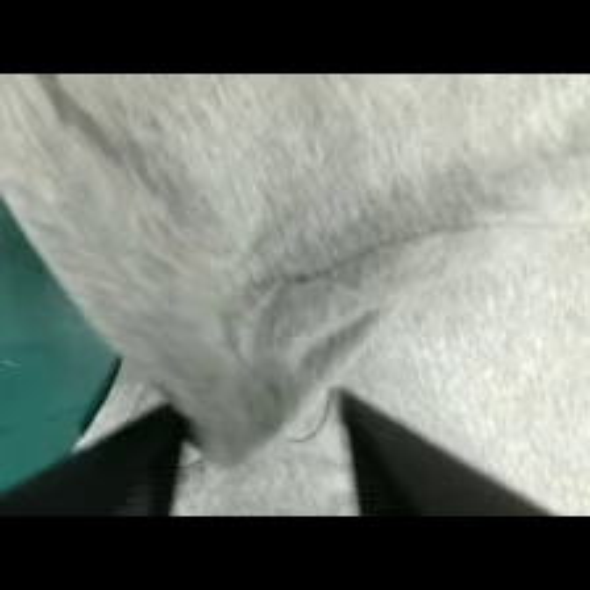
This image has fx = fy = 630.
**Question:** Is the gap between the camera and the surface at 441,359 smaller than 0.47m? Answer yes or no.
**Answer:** yes

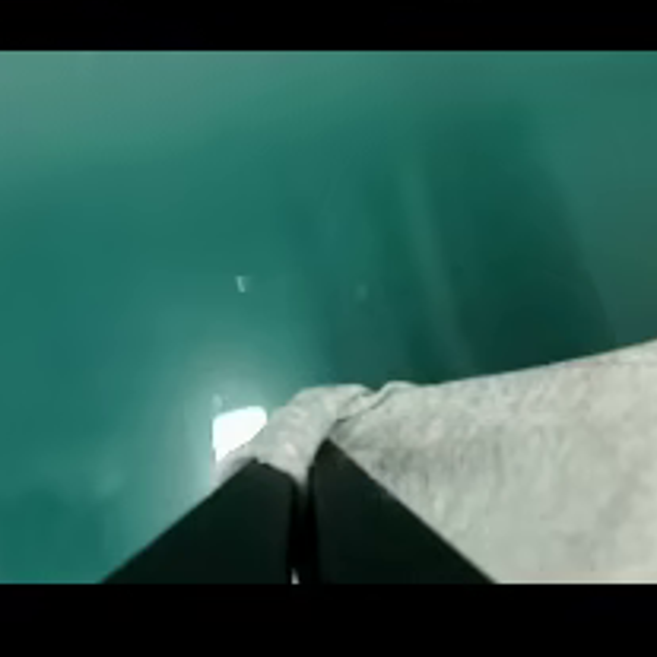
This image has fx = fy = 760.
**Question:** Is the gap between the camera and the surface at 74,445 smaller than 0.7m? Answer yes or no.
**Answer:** yes

